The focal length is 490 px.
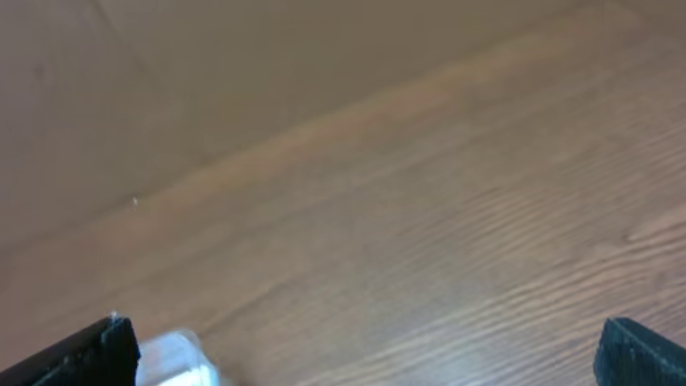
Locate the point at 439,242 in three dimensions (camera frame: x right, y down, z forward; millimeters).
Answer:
(109, 55, 543)

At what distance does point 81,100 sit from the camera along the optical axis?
59.8cm

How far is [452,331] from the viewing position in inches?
18.85

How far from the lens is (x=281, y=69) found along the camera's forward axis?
650 millimetres

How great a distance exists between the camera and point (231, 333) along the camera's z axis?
21.63 inches

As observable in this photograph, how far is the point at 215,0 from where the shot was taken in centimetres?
55.4

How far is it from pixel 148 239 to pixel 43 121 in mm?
197

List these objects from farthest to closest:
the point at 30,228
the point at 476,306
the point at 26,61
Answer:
the point at 30,228 > the point at 26,61 > the point at 476,306

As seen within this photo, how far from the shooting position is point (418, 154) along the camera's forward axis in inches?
24.72

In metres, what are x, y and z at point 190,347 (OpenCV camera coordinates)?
(-0.138, 0.141, 0.451)

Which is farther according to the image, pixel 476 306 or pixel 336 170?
pixel 336 170

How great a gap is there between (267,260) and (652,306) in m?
0.41

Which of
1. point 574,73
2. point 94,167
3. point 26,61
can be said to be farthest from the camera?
point 94,167

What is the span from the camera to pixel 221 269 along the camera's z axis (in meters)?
0.61

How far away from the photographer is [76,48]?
21.58 inches

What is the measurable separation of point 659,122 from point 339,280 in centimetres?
41.9

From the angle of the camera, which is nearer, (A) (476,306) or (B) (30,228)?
(A) (476,306)

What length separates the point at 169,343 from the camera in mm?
460

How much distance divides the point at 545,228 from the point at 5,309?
27.54 inches

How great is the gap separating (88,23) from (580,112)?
59.0 centimetres

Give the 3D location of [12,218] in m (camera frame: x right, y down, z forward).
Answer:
(-0.470, 0.036, 0.705)

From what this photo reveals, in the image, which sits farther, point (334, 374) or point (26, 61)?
point (26, 61)

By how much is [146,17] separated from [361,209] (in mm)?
334
